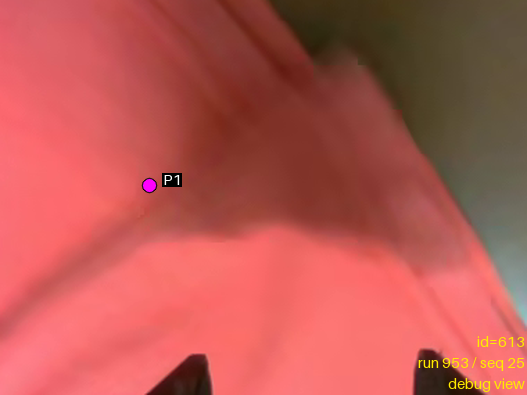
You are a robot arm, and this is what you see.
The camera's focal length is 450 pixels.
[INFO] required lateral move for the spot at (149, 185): Left.
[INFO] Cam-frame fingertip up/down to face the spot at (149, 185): Up.
